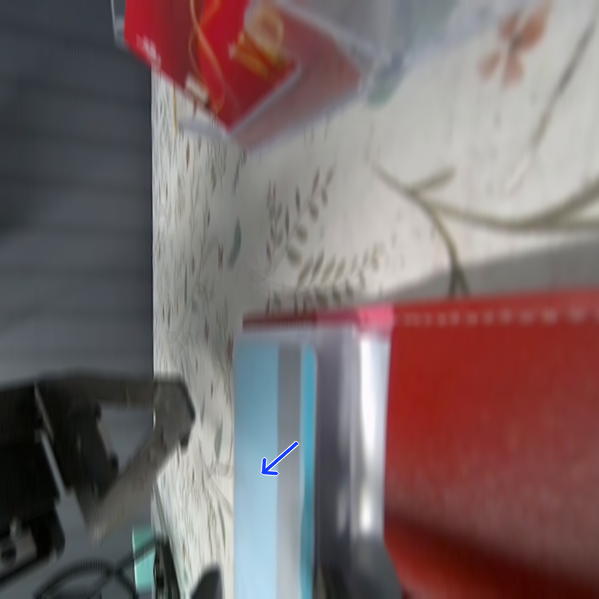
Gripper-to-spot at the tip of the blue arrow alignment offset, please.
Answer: left by 0.1 cm, then up by 0.5 cm
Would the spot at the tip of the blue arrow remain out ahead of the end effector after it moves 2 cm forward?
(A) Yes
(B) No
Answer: (A) Yes
